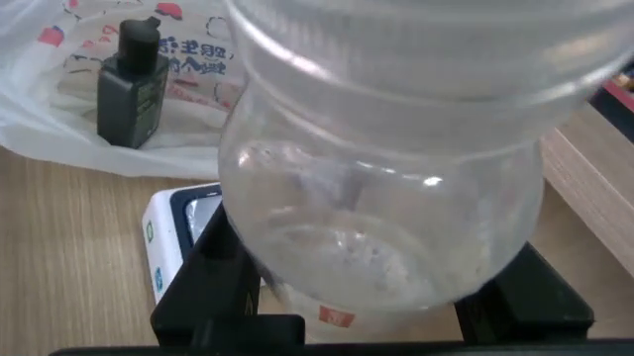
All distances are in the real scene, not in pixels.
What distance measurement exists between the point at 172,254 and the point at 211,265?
0.674 ft

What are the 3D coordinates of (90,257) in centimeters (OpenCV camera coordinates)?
(-20.1, 7.2, 28.6)

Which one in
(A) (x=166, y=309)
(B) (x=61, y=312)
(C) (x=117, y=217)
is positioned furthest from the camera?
(C) (x=117, y=217)

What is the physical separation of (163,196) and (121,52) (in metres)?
0.138

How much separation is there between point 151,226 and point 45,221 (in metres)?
0.091

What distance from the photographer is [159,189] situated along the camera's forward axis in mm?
358

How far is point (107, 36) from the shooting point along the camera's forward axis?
37.1 centimetres

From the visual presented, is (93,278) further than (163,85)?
No

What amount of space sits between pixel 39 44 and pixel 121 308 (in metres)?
0.265

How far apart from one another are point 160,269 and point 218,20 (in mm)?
285

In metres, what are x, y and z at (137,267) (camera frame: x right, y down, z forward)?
(-0.167, 0.085, 0.301)

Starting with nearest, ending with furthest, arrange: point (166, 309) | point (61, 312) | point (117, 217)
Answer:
point (166, 309), point (61, 312), point (117, 217)

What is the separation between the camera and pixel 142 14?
36.2 cm

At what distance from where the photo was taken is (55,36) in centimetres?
32.6

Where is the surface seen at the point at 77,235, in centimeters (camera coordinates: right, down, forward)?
(-21.6, 5.3, 29.1)

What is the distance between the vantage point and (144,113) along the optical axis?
0.339m

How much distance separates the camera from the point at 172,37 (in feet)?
1.318

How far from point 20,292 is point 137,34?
9.09 inches

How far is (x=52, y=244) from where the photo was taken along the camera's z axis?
0.278 m

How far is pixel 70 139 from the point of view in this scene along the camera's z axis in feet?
0.860

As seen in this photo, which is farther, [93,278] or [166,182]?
[166,182]

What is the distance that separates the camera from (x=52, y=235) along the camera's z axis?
0.922ft

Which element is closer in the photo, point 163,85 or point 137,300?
point 137,300
